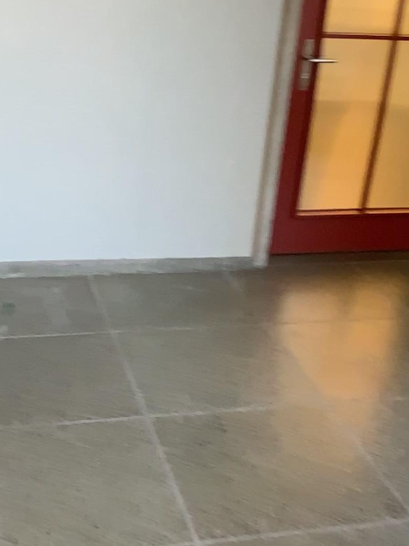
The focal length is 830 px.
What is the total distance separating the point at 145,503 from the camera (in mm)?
2436

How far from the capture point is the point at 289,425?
9.58 feet

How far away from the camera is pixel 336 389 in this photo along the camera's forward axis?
125 inches

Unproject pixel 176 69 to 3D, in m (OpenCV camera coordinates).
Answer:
(-0.13, -0.90, 3.79)

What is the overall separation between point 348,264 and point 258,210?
63cm

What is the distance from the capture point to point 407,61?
4234 millimetres

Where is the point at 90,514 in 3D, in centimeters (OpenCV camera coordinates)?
(-33, 71, 236)

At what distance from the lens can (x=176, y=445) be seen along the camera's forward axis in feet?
8.99

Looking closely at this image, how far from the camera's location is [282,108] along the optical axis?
4.01 m

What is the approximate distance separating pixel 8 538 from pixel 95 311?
59.9 inches

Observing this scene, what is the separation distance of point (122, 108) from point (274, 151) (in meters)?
0.77

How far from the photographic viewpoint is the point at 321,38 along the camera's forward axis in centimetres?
408

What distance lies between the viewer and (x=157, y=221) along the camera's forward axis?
159 inches

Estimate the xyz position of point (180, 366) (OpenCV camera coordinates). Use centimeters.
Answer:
(-9, 37, 325)

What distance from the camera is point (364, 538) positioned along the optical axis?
238cm

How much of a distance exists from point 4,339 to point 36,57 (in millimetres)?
1210
